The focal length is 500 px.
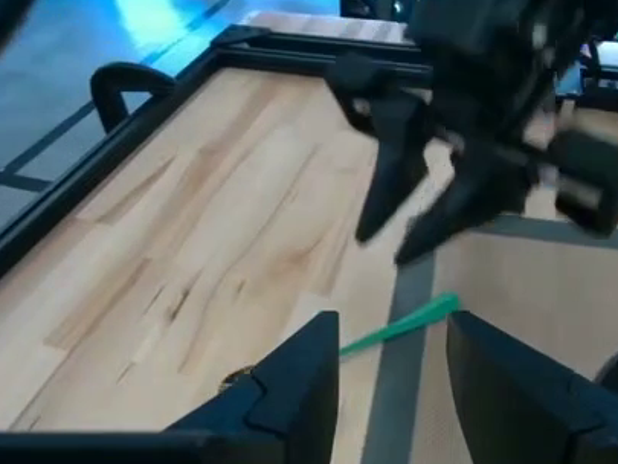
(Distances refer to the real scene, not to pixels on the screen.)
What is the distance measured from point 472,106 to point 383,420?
187 mm

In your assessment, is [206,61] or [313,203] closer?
[313,203]

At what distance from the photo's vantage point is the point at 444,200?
0.275 meters

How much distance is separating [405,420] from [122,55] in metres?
3.094

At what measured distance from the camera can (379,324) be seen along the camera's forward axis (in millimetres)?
337

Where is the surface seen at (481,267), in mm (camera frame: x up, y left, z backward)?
(-27, -132, -367)

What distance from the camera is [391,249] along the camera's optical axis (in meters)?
0.390

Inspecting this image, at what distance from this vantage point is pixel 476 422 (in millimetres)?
85

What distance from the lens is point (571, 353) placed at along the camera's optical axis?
305mm

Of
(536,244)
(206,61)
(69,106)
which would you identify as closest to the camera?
(536,244)

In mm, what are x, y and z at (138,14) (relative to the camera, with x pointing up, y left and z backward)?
(1440, 1124, -3426)

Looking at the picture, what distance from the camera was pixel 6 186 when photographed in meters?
2.085

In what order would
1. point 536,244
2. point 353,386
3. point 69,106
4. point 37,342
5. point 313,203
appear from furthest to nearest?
point 69,106 → point 313,203 → point 536,244 → point 37,342 → point 353,386

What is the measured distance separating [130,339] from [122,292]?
4.7 centimetres

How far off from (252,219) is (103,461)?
0.396 m

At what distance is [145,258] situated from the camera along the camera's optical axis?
0.405 metres

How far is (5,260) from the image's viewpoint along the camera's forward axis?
1.329 ft

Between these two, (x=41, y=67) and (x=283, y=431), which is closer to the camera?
(x=283, y=431)

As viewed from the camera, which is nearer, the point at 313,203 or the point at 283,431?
the point at 283,431

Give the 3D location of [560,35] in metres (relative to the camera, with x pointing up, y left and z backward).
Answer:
(0.103, -0.132, -0.250)

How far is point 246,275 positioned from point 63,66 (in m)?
2.987

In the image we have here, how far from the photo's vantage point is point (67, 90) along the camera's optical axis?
2.671 meters
